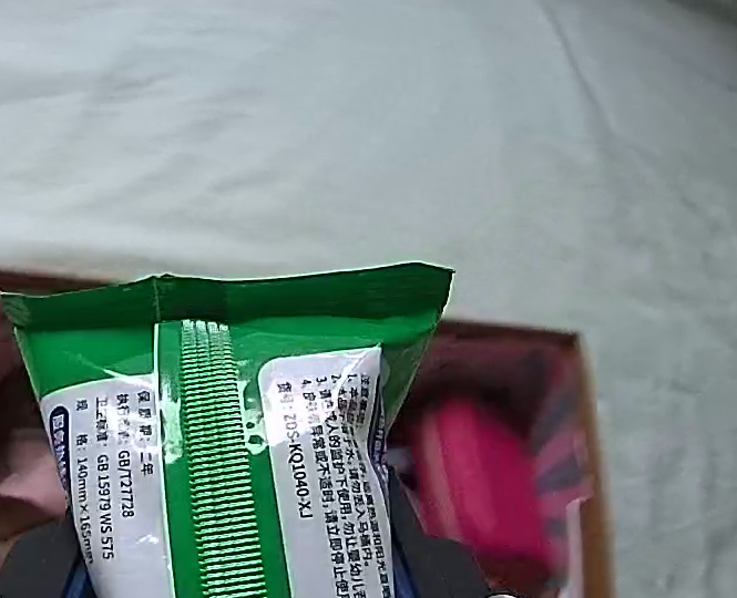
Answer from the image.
Relative to the camera, the point at (x=664, y=1) is deeper than the point at (x=235, y=535) by 21.5 in.
The point at (x=646, y=224) has a depth from the camera of 19.3 in.
Comparing how far the point at (x=2, y=443) and the point at (x=714, y=368) are from the camera, the nearer is the point at (x=2, y=443).
Measured from the camera, the point at (x=438, y=499) is 11.5 in away.
The camera sees the point at (x=671, y=297) at a depth of 18.4 in.
